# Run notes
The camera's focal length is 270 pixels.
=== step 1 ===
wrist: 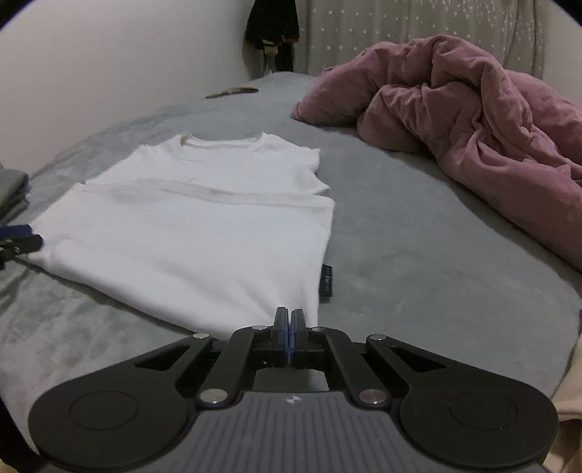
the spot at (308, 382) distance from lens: 5.2 inches.
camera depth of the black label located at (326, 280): 7.3 inches.
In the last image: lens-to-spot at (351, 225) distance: 9.6 inches.
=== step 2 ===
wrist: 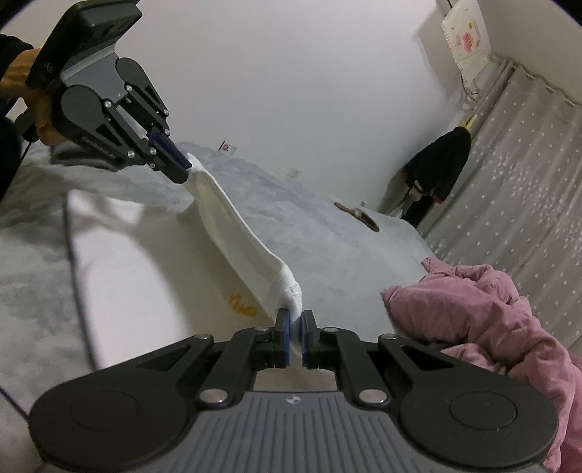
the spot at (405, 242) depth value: 47.7 inches.
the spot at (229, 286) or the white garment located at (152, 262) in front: The white garment located at (152, 262).
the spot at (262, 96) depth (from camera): 47.9 inches.
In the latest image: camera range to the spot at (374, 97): 61.7 inches.
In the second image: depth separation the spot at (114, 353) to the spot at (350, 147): 64.6 inches.
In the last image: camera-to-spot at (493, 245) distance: 73.8 inches.
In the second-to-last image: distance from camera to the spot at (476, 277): 7.7 inches.
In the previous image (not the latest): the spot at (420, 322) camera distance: 6.5 inches.
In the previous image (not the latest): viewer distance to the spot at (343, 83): 17.0 inches.
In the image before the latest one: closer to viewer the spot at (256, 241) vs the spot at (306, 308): The spot at (306, 308).
